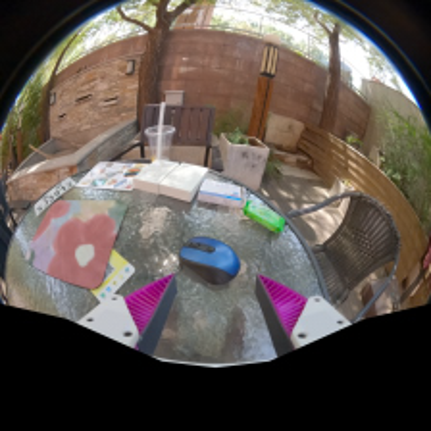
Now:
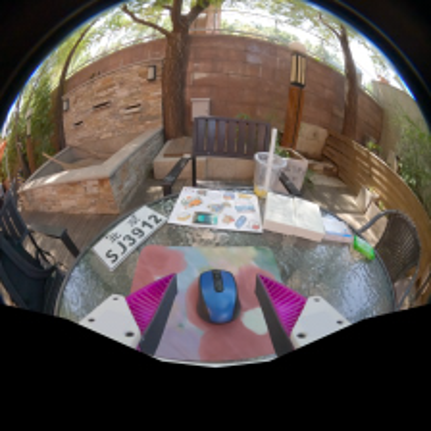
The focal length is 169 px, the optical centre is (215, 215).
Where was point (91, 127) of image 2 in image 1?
[72, 120]
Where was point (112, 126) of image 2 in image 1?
[91, 118]
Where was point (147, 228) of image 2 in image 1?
[62, 190]
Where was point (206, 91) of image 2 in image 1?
[181, 84]
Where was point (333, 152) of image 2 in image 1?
[308, 145]
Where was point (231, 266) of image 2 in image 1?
[91, 213]
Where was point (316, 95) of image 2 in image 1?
[294, 88]
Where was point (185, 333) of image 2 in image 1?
[48, 252]
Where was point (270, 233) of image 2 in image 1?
[138, 192]
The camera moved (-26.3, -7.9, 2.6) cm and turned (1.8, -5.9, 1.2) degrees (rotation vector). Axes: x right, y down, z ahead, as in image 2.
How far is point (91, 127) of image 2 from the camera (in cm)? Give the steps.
Match in image 1: (72, 120)
Lens distortion: too large to triangulate
Estimated depth ≈ 230.8 cm
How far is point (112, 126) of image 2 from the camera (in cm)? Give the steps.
Match in image 1: (91, 118)
Lens distortion: too large to triangulate
Estimated depth ≈ 240.4 cm
